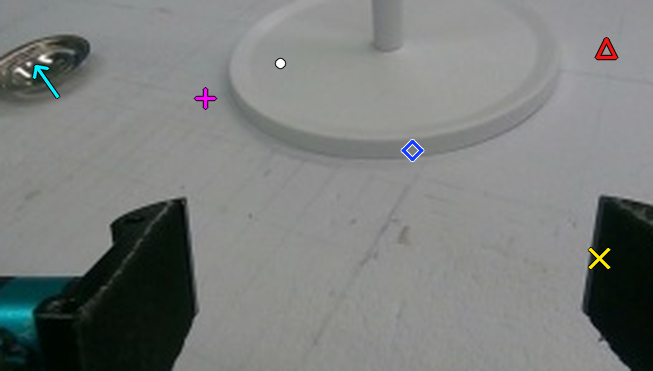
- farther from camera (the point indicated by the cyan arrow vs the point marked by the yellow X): point indicated by the cyan arrow
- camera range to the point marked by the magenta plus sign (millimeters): 346
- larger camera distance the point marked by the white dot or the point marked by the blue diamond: point marked by the white dot
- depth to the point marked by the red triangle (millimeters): 338
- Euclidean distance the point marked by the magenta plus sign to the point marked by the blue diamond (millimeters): 144
